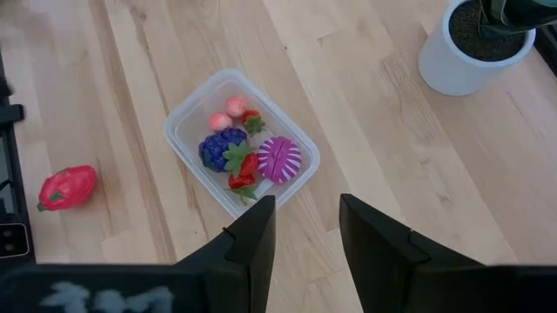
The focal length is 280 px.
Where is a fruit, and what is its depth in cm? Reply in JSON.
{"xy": [69, 186], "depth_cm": 34.5}
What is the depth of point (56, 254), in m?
0.369
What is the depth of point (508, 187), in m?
0.333
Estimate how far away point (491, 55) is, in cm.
29.8
